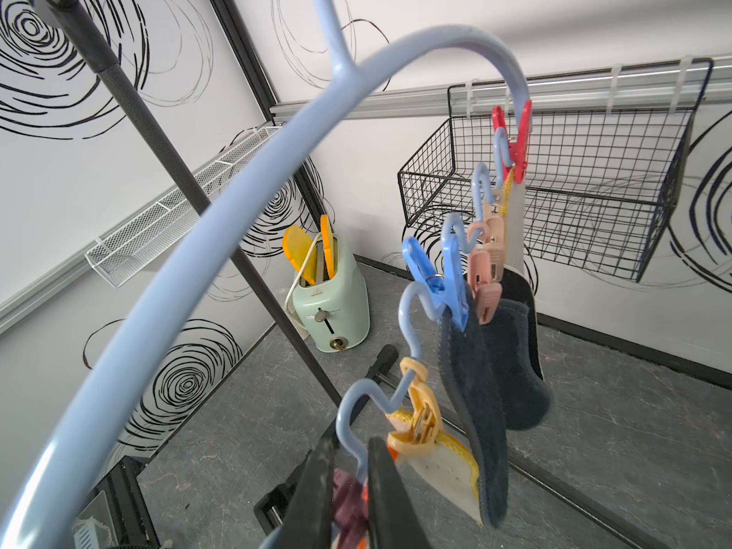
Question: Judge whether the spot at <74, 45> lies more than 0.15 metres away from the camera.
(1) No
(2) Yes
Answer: (2)

